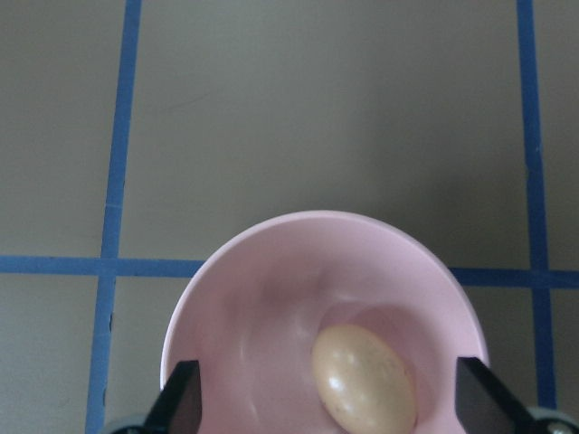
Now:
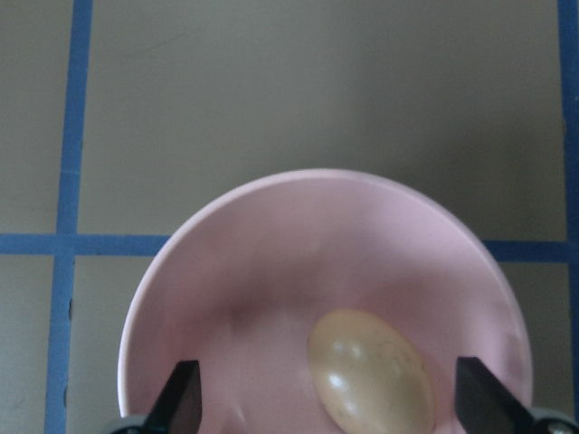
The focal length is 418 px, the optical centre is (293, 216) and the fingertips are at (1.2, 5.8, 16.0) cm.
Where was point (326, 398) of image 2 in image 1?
[326, 397]
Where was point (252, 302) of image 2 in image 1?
[266, 316]
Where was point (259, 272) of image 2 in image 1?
[272, 291]
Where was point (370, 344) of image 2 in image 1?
[362, 353]
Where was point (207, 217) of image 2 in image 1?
[233, 247]
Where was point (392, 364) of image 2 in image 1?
[380, 369]
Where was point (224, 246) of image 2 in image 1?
[245, 270]
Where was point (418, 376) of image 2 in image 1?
[401, 380]
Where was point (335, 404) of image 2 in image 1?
[333, 401]
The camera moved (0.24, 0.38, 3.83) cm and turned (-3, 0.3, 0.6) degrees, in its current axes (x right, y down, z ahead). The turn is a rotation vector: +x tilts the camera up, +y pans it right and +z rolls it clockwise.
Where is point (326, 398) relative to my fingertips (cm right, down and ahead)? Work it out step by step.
Same point in image 1: (326, 397)
Lens distortion: small
With the camera's turn undone = (326, 397) rotated by (3, -0.3, -0.6) degrees = (325, 371)
Parallax in y = 371 - 398 = -27 px
Pixels from centre = 371 - 216 = 155 px
Depth = (focal length · move down - pixels from centre · move ahead) / parallax = (418 · 0.38 - 155 · 3.83) / (-27) = (158.84 - 593.65) / (-27) = -434.81 / (-27) = 16.1 cm
Right of the camera = (x - centre x) · depth / focal length = (326 - 293) · 16.1 / 418 = 1.3 cm
Down from the camera = (y - centre y) · depth / focal length = (398 - 216) · 16.1 / 418 = 7.0 cm
From the fingertips = (right, down, depth) - fingertips = (1.3, 7.0, 16.1) - (1.2, 5.8, 16.0) = (0.1, 1.2, 0.1) cm
Would the fingertips close on that exact spot? maybe
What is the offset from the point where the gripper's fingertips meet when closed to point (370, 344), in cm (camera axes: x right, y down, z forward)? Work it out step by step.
Same point in image 1: (362, 353)
Lens distortion: small
With the camera's turn undone = (362, 353) rotated by (3, -0.3, -0.6) degrees = (360, 328)
Parallax in y = 328 - 344 = -16 px
Pixels from centre = 328 - 216 = 112 px
Depth = (focal length · move down - pixels from centre · move ahead) / parallax = (418 · 0.38 - 112 · 3.83) / (-16) = (158.84 - 428.96) / (-16) = -270.12 / (-16) = 16.9 cm
Right of the camera = (x - centre x) · depth / focal length = (370 - 293) · 16.9 / 418 = 3.1 cm
Down from the camera = (y - centre y) · depth / focal length = (344 - 216) · 16.9 / 418 = 5.2 cm
From the fingertips = (right, down, depth) - fingertips = (3.1, 5.2, 16.9) - (1.2, 5.8, 16.0) = (1.9, -0.6, 0.9) cm
Would the fingertips close on that exact spot? maybe
